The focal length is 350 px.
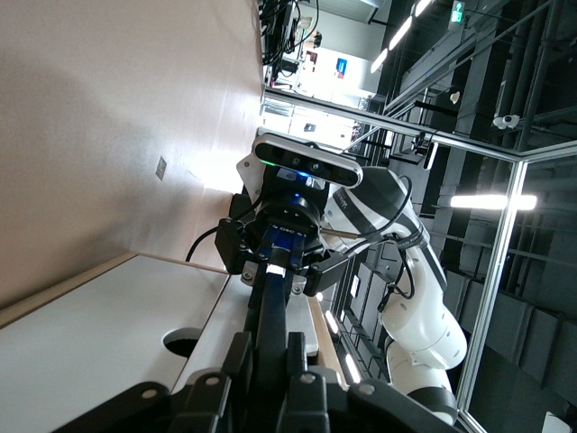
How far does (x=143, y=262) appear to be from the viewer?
0.352 m

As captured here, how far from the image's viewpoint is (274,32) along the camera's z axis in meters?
1.143

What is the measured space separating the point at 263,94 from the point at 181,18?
110.1cm

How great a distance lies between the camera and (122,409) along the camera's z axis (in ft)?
0.333

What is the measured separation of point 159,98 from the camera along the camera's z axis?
375 millimetres

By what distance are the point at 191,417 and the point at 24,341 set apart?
5.93 inches

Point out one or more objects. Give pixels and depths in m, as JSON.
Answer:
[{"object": "bar", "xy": [271, 316], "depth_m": 0.176}]

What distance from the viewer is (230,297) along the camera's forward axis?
12.35 inches

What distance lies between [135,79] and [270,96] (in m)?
1.208

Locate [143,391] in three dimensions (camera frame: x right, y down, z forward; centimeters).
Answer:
(-4.6, 5.4, 10.9)

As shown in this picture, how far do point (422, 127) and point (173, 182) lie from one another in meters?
1.286

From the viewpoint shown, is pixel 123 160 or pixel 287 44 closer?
pixel 123 160

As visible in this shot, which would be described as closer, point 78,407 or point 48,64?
point 78,407

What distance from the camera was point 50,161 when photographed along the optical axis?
220 mm

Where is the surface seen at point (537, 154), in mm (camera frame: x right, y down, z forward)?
(1057, -282, 1486)

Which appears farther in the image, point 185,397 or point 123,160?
point 123,160

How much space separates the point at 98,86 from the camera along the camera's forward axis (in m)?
0.255

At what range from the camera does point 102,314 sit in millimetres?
232
